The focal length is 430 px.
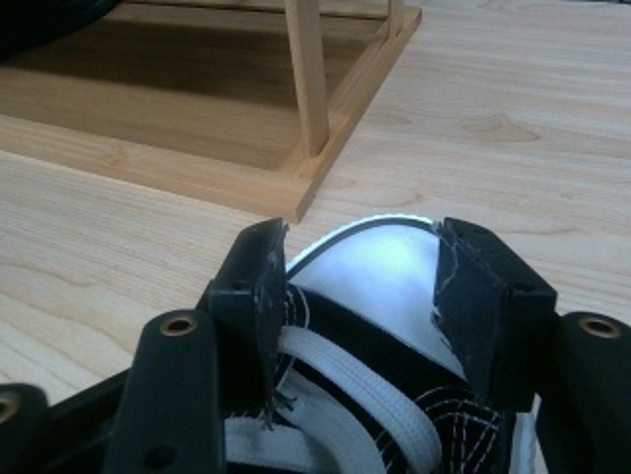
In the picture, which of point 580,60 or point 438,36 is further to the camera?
point 438,36

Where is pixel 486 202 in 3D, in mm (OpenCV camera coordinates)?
(78, -16, 194)

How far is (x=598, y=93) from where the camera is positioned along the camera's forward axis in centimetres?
24.2

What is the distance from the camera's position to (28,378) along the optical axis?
157 millimetres

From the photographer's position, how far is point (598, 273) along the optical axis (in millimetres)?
164

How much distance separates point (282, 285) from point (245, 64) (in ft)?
0.797

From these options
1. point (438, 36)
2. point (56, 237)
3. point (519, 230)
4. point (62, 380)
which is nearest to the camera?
point (62, 380)

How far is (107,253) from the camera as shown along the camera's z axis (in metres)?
0.195

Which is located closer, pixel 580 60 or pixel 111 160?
pixel 111 160

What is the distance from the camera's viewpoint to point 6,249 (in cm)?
20.3

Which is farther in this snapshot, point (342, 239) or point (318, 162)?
point (318, 162)

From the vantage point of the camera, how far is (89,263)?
0.192m

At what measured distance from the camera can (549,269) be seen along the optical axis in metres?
0.167

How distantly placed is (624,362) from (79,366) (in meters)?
0.166

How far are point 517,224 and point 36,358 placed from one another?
201 millimetres

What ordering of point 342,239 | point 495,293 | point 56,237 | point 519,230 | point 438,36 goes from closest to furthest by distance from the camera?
point 495,293, point 342,239, point 519,230, point 56,237, point 438,36

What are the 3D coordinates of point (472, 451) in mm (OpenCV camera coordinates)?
(29, 40, 80)

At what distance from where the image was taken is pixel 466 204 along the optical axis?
19.5cm

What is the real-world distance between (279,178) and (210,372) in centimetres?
15.2

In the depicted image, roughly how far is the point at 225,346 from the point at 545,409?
2.08 inches

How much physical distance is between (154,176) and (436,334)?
17.3 cm

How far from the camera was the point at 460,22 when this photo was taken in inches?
12.58

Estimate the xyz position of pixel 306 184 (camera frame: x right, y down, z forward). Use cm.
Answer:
(-0.4, -2.4, 19.9)
